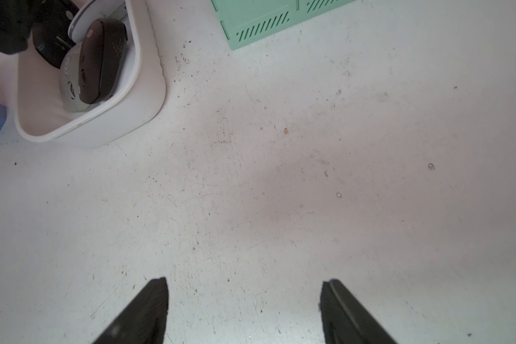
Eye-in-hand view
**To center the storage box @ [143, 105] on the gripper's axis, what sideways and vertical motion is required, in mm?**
121 mm left and 33 mm up

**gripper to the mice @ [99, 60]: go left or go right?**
left

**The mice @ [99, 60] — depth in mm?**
about 245 mm

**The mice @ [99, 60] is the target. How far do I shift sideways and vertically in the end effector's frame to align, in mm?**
166 mm left and 76 mm up

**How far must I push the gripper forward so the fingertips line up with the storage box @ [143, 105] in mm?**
about 190 mm

